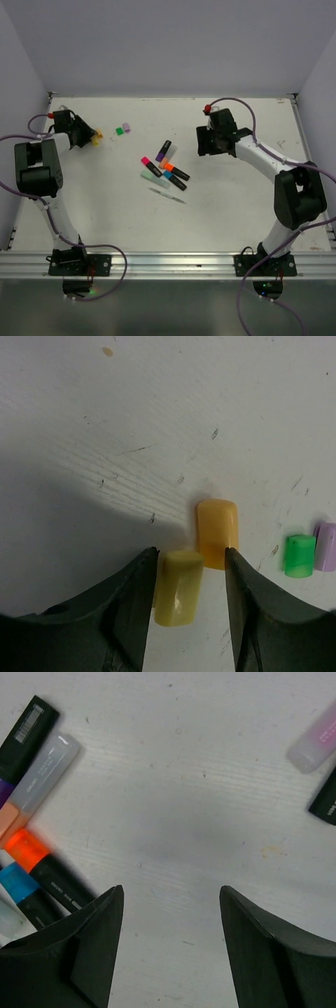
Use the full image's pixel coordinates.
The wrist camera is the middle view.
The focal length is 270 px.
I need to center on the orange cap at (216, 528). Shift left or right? right
